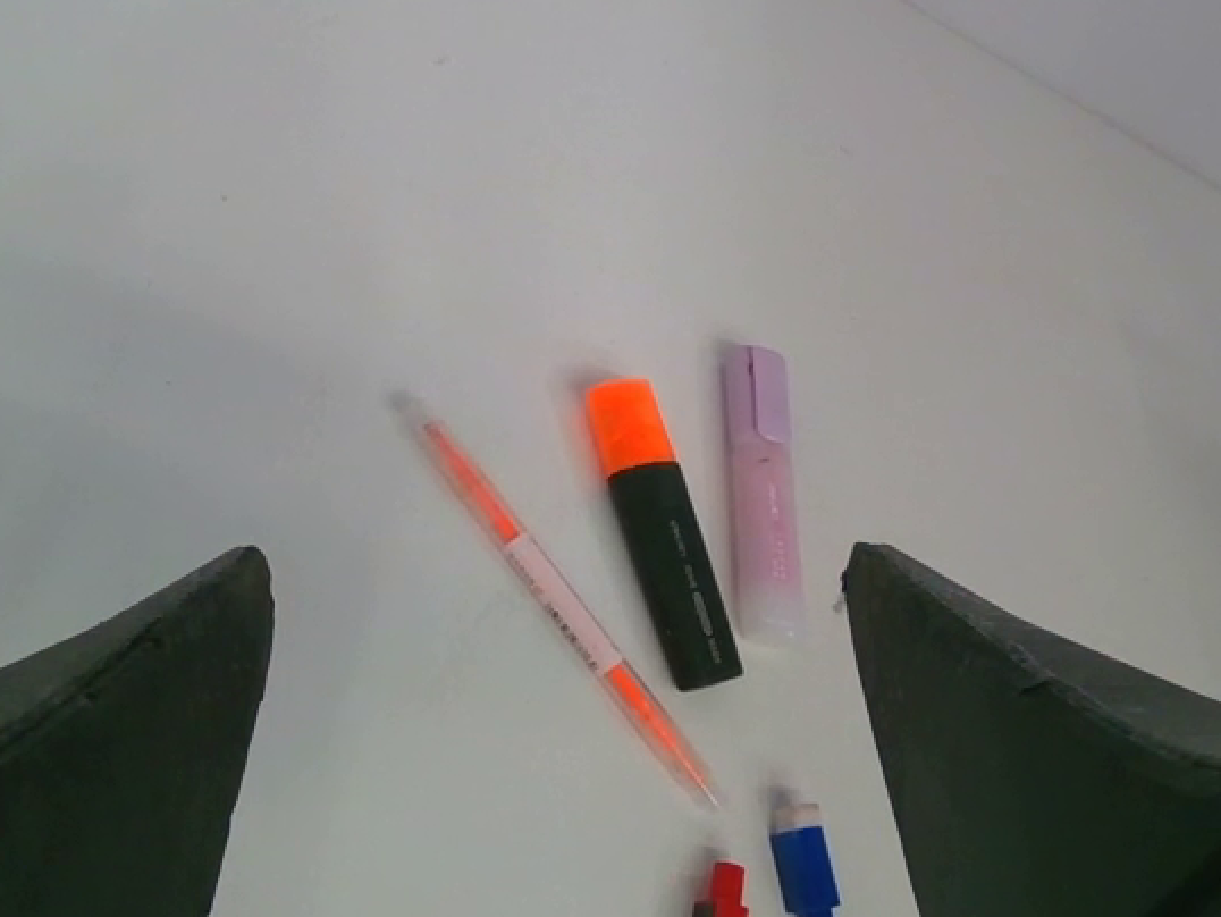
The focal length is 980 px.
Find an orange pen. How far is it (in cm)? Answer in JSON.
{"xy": [477, 493], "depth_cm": 30.5}
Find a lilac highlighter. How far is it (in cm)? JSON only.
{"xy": [750, 366], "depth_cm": 37.5}
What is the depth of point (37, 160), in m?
0.293
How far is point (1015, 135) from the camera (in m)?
0.597
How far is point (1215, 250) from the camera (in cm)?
65.3
